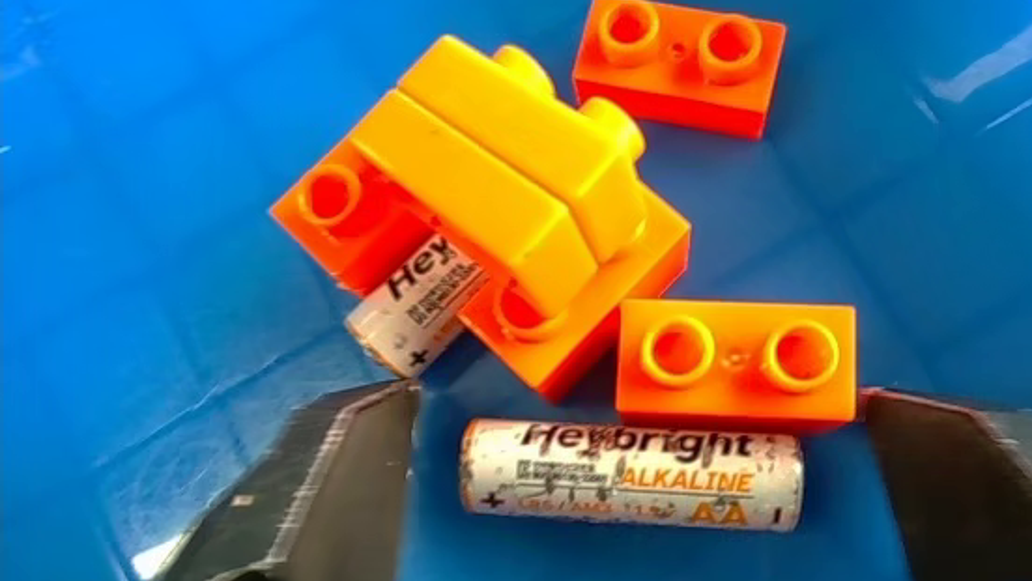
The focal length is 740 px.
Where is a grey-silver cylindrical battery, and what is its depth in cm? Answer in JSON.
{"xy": [634, 477], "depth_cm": 10.1}
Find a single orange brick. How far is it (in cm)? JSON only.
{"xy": [739, 365], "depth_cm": 9.7}
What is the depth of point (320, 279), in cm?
12.3
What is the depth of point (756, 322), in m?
0.097
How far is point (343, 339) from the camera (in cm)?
12.1
